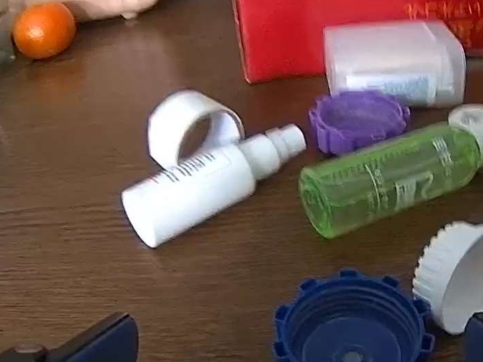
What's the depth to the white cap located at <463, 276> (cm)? 17.3 centimeters
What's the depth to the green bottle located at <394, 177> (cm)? 22.0 centimeters
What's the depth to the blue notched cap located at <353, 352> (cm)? 17.3 centimeters
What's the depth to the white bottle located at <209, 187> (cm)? 23.2 centimeters
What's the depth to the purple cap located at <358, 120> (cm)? 27.5 centimeters
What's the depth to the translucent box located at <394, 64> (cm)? 29.7 centimeters
